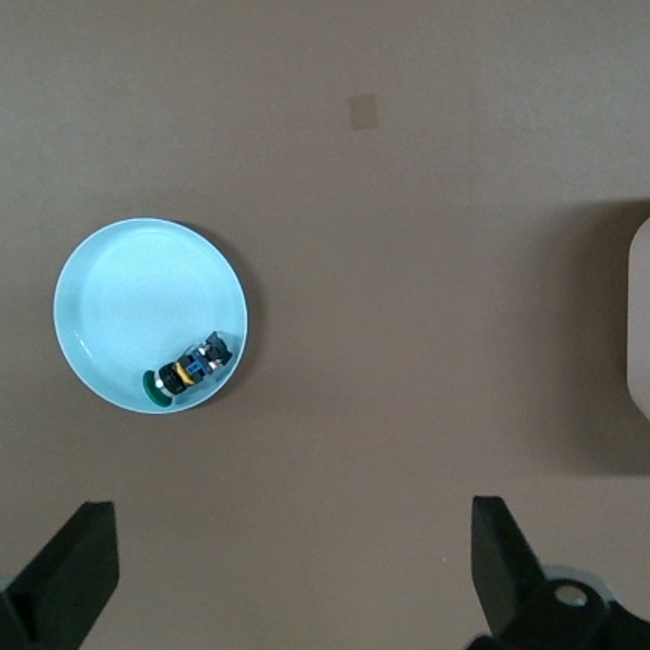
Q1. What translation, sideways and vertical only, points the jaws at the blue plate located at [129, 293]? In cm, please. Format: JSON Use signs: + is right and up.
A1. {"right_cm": -18.6, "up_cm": 1.7}

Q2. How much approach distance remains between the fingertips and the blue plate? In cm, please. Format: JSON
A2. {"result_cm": 40.9}

